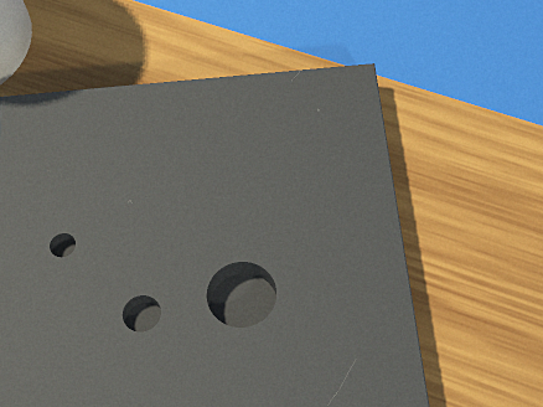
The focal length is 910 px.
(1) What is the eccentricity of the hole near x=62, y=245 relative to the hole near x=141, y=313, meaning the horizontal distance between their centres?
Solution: roughly 4.0 centimetres
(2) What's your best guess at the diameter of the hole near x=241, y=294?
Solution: roughly 2.5 centimetres
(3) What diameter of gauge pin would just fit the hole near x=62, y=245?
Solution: roughly 0.9 centimetres
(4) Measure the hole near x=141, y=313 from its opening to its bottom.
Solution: roughly 0.7 centimetres
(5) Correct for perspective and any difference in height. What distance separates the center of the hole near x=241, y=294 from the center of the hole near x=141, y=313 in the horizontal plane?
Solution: roughly 3.5 centimetres
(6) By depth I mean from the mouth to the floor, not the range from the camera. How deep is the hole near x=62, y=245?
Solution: roughly 0.7 centimetres
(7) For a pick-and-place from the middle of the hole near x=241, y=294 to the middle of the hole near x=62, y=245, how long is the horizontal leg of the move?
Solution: roughly 6.8 centimetres
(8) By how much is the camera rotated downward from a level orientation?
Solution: roughly 63°
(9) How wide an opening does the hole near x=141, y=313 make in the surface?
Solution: roughly 1.3 centimetres
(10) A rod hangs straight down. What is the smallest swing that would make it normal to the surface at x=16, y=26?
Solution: roughly 90°
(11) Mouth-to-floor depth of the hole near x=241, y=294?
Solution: roughly 1.1 centimetres
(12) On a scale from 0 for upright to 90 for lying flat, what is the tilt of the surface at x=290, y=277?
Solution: roughly 90°
